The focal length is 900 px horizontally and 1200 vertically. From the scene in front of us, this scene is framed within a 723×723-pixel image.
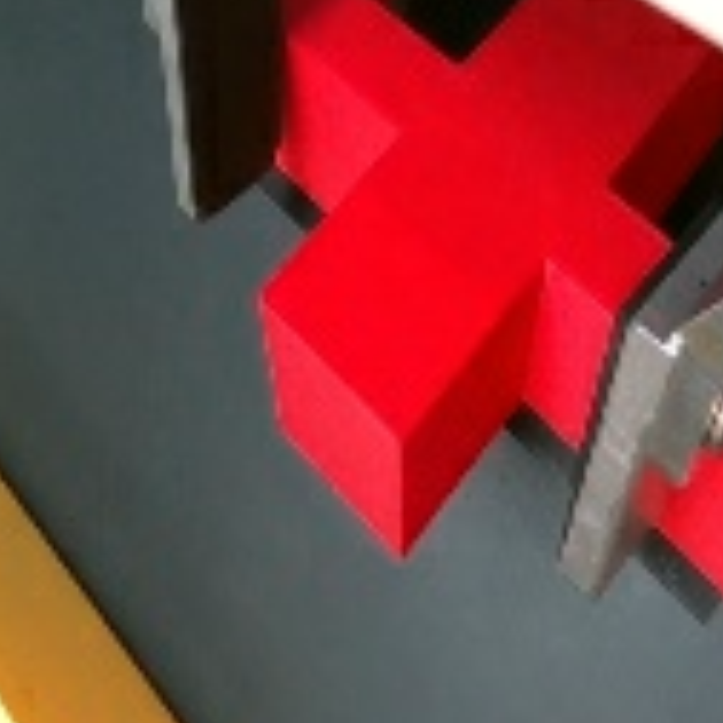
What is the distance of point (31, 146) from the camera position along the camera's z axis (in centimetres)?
29.9

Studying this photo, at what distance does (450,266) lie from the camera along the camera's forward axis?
14.3 centimetres

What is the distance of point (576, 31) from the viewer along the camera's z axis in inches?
6.44

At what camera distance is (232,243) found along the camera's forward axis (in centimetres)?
26.0

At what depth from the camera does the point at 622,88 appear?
157mm

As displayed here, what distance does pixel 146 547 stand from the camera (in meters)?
0.273

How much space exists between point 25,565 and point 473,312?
188mm

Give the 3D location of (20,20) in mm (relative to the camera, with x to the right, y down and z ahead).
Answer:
(-112, -83, 302)

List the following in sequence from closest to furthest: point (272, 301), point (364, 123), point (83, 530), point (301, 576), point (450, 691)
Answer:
point (272, 301) < point (364, 123) < point (450, 691) < point (301, 576) < point (83, 530)

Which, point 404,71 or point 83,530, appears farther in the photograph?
point 83,530

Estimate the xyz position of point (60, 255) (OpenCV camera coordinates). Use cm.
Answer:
(-9.7, -2.5, 29.2)

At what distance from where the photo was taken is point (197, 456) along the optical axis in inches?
10.38

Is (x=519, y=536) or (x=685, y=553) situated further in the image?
(x=519, y=536)

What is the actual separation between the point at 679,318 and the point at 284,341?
6.0cm

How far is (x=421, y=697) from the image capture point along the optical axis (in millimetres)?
228

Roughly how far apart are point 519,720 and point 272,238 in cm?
11.8

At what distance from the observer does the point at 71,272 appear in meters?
0.289

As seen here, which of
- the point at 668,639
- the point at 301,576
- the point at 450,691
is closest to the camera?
the point at 668,639

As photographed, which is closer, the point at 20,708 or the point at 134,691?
the point at 20,708

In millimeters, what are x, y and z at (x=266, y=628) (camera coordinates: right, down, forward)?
(-27, 57, 251)

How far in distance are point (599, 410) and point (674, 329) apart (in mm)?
19

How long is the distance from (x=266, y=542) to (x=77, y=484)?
0.242 feet

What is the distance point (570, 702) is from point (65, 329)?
0.180 m
